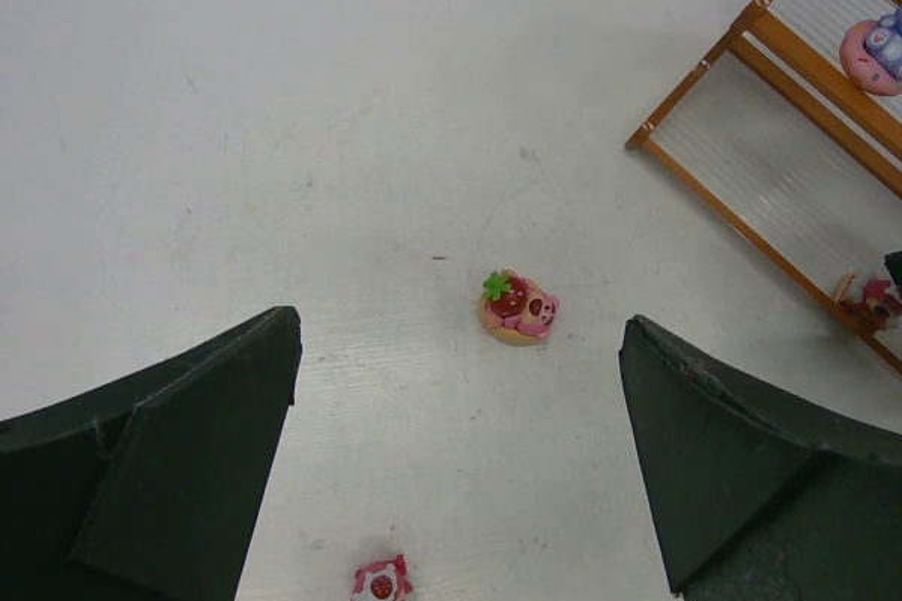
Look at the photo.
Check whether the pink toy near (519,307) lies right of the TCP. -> Yes.
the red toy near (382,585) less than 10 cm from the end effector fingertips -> No.
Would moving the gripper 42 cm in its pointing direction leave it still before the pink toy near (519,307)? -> No.
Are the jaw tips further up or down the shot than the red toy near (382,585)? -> Up.
